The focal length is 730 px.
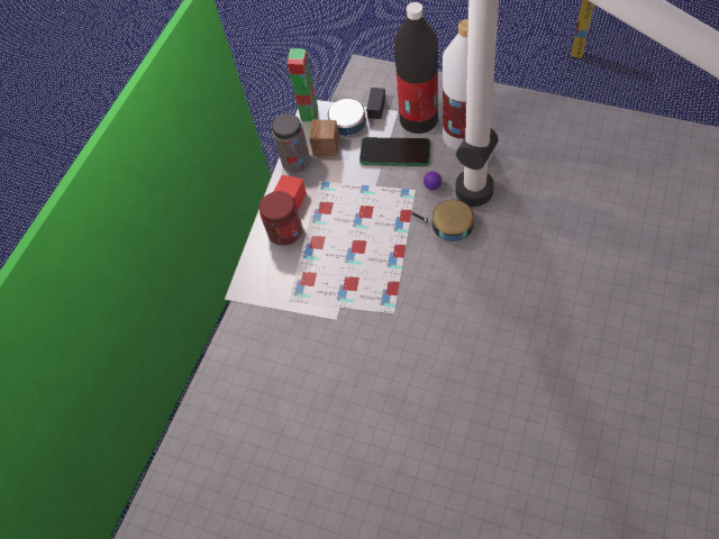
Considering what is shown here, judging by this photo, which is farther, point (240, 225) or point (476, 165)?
point (240, 225)

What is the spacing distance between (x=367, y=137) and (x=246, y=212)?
2.546ft

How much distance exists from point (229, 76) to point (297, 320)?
0.86 meters

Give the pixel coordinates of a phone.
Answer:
[394,152]

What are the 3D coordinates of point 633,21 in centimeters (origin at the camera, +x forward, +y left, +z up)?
(94.2, -35.7, 32.3)

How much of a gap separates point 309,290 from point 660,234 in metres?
0.71

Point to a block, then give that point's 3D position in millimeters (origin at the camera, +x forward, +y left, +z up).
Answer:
[324,137], at (1576, 76, 283)

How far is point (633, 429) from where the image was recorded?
1.26 meters

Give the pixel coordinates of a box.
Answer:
[375, 103]

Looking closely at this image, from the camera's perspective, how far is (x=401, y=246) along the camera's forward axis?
149.1 centimetres

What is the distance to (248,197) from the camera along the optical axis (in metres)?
2.29

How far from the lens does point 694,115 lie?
2531 millimetres

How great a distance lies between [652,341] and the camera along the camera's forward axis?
1336 mm

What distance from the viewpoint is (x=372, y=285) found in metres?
1.45

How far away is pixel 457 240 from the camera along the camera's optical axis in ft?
4.86

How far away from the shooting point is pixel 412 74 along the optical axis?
4.866 feet

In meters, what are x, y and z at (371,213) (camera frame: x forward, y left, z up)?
(1.539, -0.025, 0.117)

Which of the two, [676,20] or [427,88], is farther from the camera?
[427,88]

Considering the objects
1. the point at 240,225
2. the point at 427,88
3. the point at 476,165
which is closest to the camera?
the point at 476,165

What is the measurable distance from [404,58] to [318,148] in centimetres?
28.2
